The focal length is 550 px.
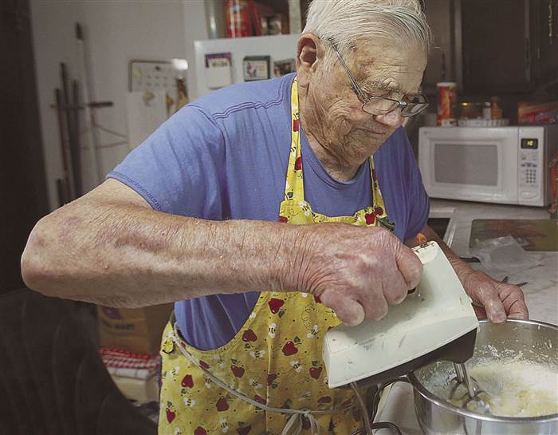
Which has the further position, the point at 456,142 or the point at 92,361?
the point at 456,142

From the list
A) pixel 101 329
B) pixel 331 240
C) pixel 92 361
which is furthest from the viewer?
pixel 101 329

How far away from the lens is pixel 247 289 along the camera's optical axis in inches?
28.5

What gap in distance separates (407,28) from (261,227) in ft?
1.38

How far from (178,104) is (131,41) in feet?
1.62

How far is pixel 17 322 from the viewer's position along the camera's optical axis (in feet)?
4.44

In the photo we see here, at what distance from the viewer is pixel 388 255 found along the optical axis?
679 millimetres

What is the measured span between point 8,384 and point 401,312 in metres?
1.03

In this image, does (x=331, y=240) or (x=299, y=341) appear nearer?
(x=331, y=240)

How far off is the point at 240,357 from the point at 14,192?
244 cm

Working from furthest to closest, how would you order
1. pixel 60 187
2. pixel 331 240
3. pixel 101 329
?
1. pixel 60 187
2. pixel 101 329
3. pixel 331 240

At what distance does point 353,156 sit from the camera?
1021 millimetres

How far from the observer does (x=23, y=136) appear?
10.1ft

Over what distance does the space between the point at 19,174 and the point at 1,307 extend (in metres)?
1.95

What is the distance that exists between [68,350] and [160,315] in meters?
1.35

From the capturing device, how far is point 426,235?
136 centimetres

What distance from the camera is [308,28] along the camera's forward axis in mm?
962

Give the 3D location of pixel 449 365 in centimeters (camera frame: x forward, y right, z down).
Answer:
(88, 27, 23)

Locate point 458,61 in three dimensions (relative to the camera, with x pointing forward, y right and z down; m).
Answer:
(2.71, 0.88, -0.77)

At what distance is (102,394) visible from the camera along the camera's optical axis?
60.2 inches

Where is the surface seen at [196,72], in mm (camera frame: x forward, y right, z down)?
(2572, -385, -677)

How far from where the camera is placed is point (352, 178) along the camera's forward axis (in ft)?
3.58

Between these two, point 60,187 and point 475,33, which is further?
point 60,187
